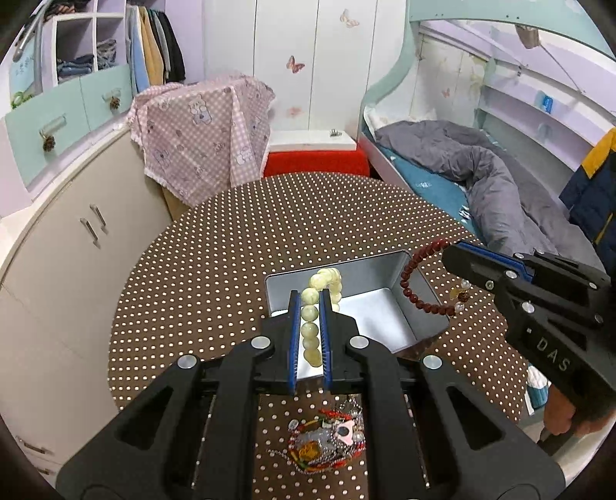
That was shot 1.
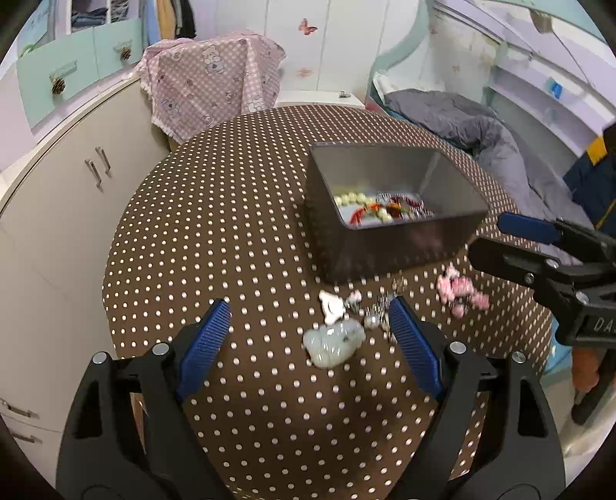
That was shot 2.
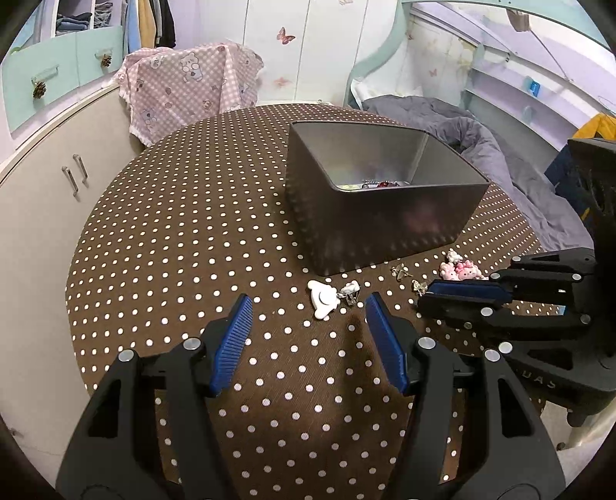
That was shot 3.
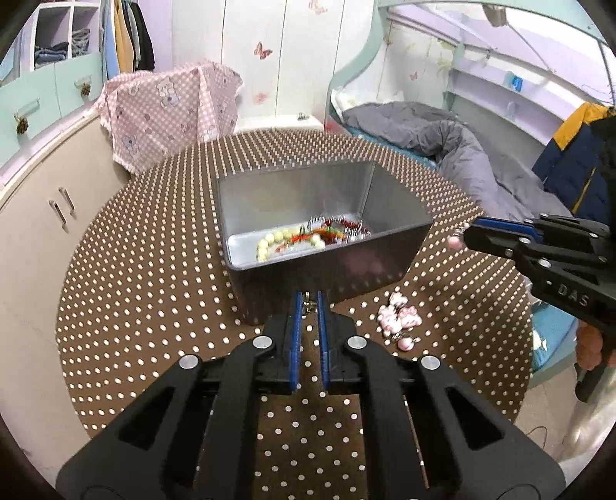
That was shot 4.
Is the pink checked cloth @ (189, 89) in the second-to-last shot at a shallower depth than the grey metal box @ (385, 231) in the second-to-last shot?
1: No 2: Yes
1

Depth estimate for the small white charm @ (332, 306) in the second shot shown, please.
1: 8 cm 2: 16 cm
2

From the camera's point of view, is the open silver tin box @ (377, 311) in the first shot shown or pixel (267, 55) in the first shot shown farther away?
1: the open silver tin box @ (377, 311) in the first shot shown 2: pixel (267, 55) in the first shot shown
2

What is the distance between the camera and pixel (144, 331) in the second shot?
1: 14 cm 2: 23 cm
1

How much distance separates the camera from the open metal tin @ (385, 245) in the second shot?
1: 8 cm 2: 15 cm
2

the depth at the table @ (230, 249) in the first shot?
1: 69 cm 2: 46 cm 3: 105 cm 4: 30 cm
4

